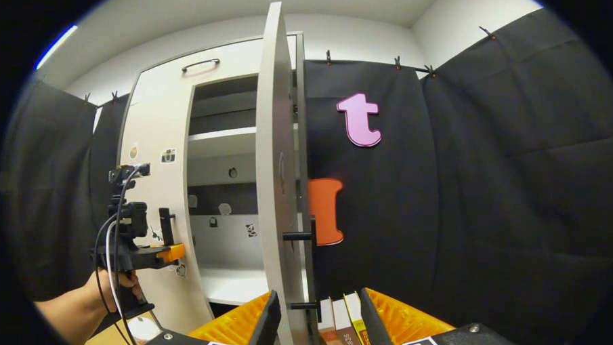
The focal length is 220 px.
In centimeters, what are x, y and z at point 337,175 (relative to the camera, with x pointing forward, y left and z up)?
(88.2, -12.8, -1.2)

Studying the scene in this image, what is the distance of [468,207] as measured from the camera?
67.3 centimetres

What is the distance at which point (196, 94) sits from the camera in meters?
0.543

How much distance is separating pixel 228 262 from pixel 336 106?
0.881m

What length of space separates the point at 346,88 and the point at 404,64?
0.476 metres

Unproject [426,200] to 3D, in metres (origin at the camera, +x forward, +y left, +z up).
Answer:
(0.822, -0.518, -0.130)

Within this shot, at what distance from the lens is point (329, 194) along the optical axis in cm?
86.3

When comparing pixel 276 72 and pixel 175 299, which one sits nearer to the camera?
pixel 276 72

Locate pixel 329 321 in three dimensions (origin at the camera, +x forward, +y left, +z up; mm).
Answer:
(436, -56, -440)

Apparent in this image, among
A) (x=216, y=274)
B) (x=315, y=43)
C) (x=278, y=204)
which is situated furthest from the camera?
(x=315, y=43)

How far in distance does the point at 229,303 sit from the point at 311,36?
5.979ft

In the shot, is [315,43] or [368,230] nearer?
[368,230]

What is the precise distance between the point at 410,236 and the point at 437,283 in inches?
12.26

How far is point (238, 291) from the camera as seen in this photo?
0.518 m

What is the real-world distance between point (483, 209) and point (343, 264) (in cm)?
62.6

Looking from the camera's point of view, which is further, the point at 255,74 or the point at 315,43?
the point at 315,43

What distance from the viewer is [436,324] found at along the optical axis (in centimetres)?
6.8

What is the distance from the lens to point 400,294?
2.472 ft

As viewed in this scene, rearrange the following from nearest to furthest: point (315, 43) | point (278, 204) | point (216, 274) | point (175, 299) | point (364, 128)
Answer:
point (278, 204) → point (175, 299) → point (216, 274) → point (364, 128) → point (315, 43)

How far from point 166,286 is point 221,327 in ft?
1.804

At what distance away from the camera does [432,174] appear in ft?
2.761

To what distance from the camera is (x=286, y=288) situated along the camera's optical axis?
19.1 centimetres

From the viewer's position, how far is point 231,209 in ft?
2.514
